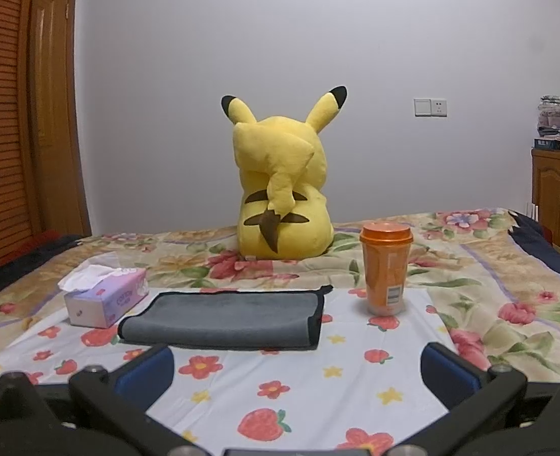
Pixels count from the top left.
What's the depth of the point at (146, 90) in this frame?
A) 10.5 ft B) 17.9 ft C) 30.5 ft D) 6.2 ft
D) 6.2 ft
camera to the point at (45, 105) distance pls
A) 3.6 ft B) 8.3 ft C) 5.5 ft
C) 5.5 ft
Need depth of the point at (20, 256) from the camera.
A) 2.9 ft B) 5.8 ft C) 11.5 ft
A) 2.9 ft
